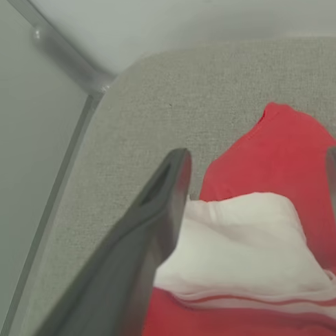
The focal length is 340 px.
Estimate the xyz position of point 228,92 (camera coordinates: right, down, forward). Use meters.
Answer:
(0.057, -0.075, 0.331)

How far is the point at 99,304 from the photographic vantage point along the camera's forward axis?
0.068 meters

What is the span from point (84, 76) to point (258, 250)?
622 mm

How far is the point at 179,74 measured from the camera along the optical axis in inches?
14.82

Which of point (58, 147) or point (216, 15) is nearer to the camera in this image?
point (216, 15)

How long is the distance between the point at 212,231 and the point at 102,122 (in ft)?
0.740

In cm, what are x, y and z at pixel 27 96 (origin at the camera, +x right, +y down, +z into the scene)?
(-22.3, -12.0, 62.7)

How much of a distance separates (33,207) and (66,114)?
0.578 feet

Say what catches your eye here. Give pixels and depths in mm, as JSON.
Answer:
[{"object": "bunched white sleeve", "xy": [246, 254], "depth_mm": 177}]

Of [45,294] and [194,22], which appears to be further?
[194,22]

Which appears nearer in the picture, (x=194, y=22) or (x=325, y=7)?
(x=325, y=7)

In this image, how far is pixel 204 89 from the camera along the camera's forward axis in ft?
1.137

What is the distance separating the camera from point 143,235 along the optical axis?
0.081 m

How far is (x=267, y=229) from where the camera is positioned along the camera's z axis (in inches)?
7.13

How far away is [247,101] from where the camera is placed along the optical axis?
1.027 ft

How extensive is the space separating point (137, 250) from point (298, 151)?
0.574 feet

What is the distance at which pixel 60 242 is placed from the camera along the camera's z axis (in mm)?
326

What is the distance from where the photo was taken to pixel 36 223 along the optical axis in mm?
671
